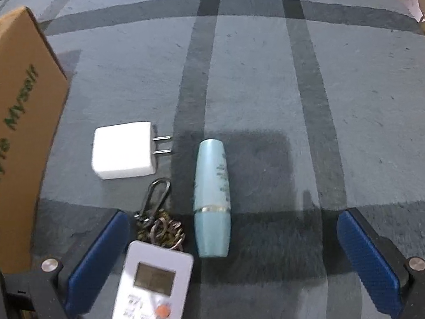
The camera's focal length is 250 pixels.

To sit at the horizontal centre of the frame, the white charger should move right.
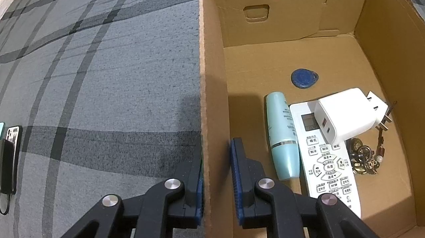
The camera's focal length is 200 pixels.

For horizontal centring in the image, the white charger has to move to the left.
